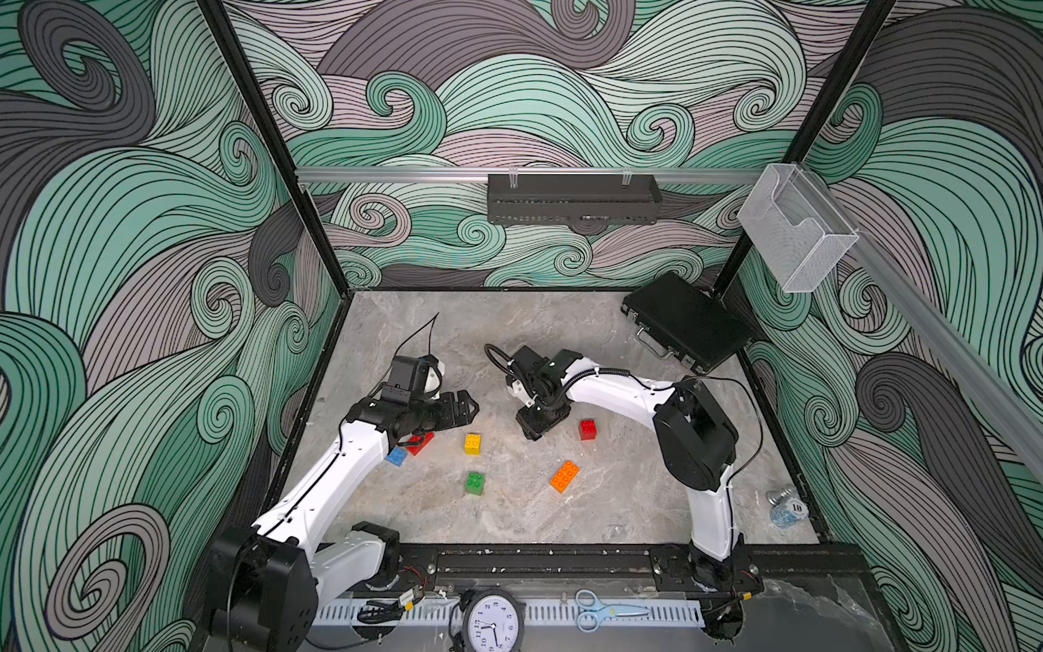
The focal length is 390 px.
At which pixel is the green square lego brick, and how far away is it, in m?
(475, 482), 0.822 m
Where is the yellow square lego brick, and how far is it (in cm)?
(473, 443), 88.0 cm
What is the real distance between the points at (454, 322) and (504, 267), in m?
0.231
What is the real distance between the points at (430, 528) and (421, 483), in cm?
9.3
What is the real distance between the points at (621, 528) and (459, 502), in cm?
33.6
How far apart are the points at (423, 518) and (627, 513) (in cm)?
42.2
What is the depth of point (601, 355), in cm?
108.5
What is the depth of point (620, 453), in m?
0.904
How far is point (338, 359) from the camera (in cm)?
107.4
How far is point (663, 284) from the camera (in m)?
1.217
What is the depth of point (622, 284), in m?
1.274
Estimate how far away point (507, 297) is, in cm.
122.1
